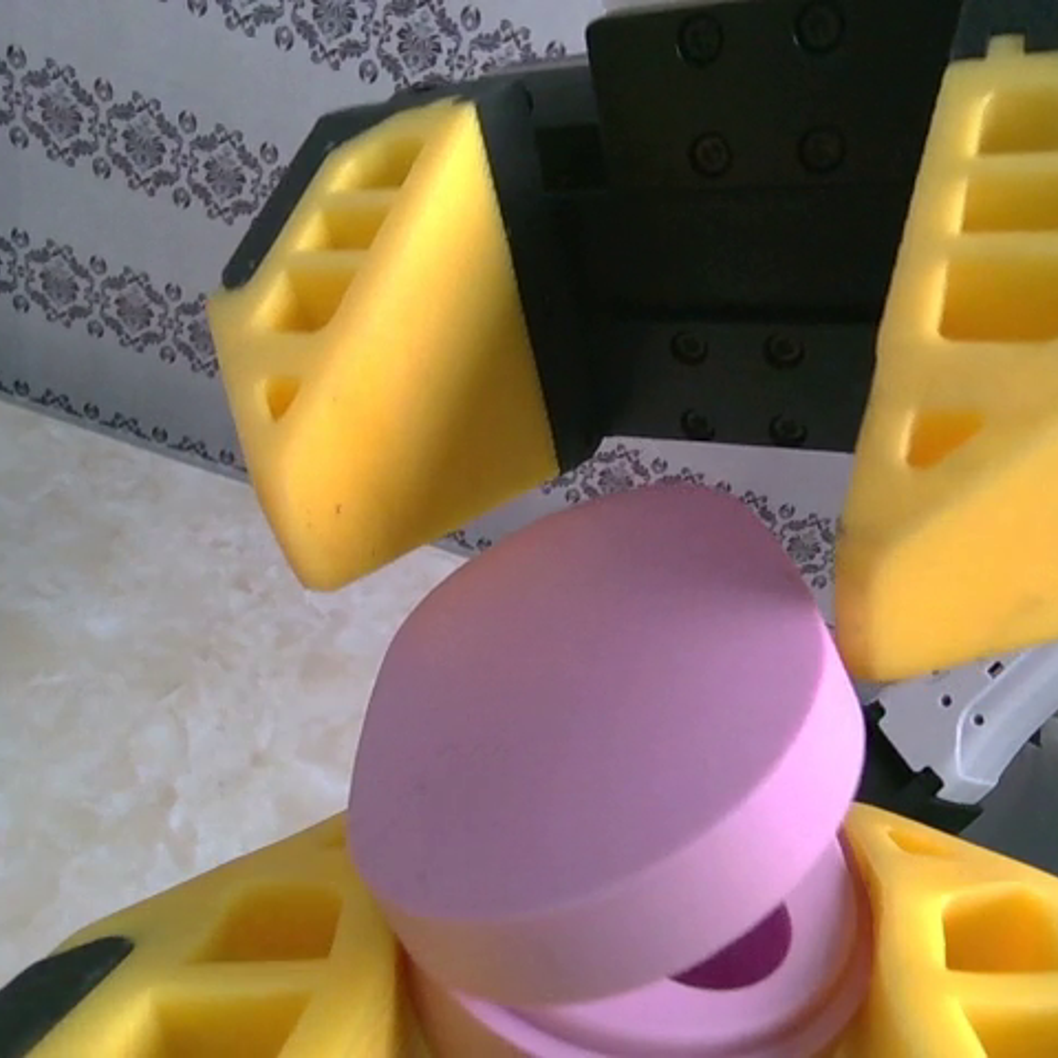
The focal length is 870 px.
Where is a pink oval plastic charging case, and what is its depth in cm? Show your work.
Position in the image: (609, 754)
Edges: (353, 786), (860, 764)
Size in the image = sqrt((860 - 353)^2 + (786 - 764)^2) = 507 px
True size ≈ 4.1 cm
Distance = focal length * true size / size in the image = 870 * 4.1 / 507 = 7.0 cm
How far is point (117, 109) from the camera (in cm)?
61.8
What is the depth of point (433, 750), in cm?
7.2
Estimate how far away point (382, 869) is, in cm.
6.4
